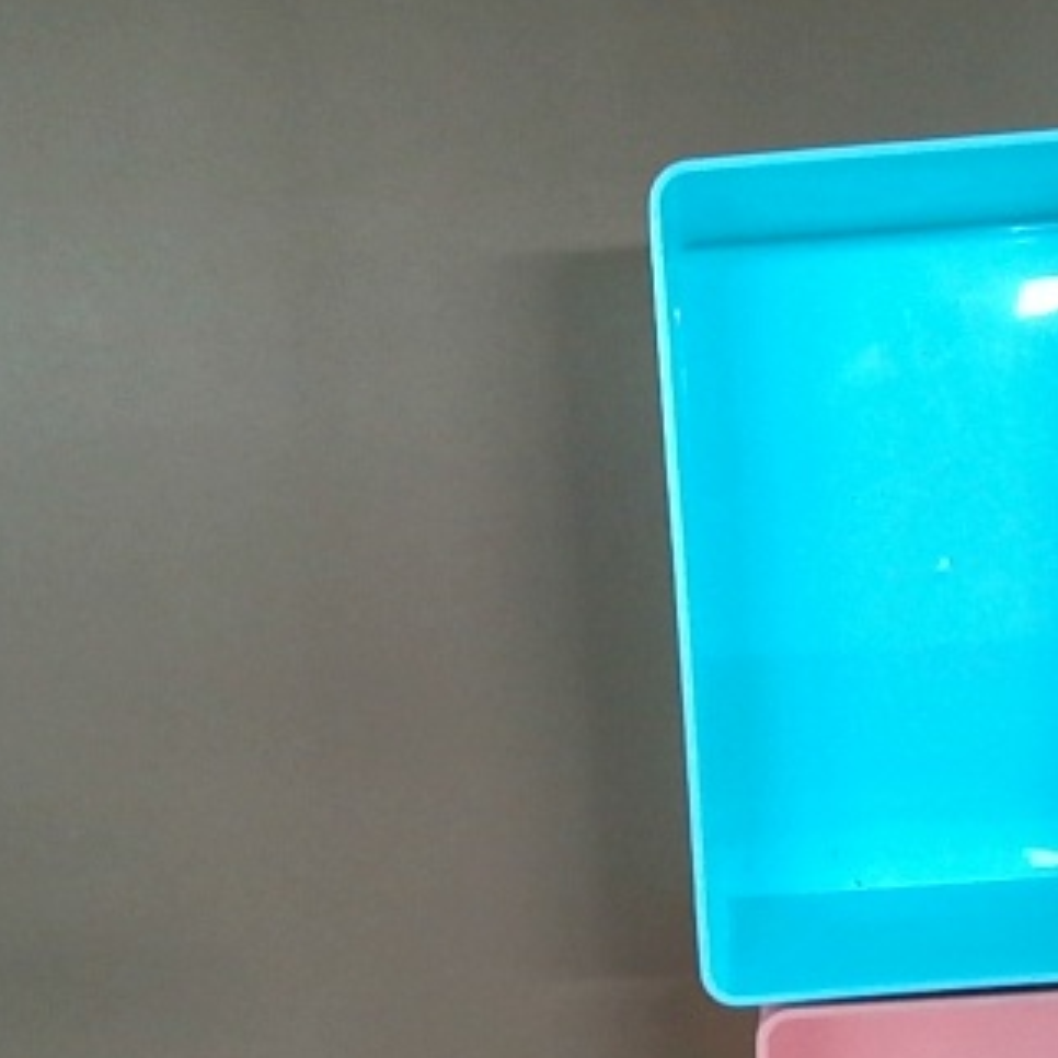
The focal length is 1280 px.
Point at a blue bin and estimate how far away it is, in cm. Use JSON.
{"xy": [993, 379], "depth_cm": 56.3}
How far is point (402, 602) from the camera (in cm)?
58.4
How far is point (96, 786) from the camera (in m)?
0.600
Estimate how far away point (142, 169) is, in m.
0.557
